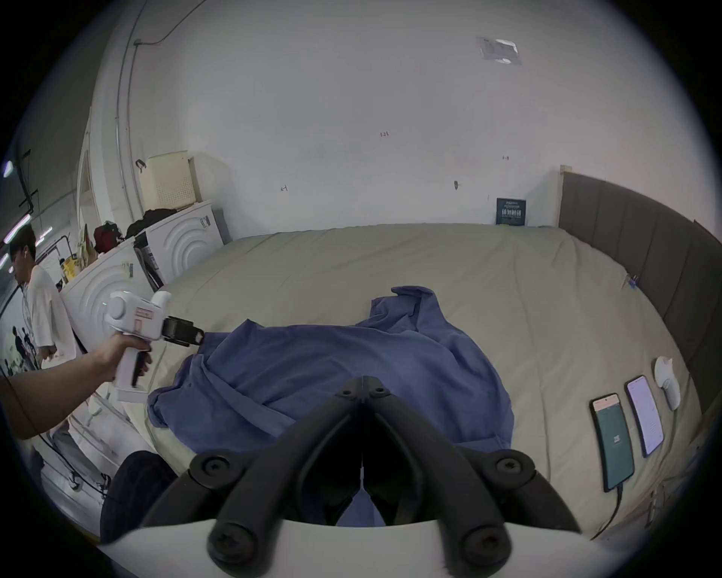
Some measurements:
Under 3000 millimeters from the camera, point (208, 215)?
Yes.

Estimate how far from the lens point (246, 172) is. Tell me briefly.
1146 millimeters from the camera.

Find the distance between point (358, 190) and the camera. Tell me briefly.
Point (358, 190) sits about 1068 millimeters away.

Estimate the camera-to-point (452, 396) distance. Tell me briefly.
I'd say 237 millimeters.

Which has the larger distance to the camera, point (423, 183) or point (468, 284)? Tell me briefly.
Point (423, 183) is further away.

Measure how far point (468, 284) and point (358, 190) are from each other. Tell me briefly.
They're about 832 millimeters apart.

